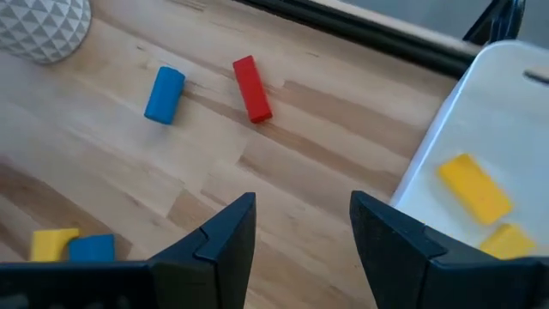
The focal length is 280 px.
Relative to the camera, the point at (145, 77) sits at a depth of 14.3 in.
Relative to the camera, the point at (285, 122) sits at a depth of 12.6 in.
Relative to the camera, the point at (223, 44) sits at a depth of 13.9 in.
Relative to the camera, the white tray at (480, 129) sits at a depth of 10.9 in.
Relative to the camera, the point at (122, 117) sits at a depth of 14.1 in.
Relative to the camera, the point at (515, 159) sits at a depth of 10.5 in.
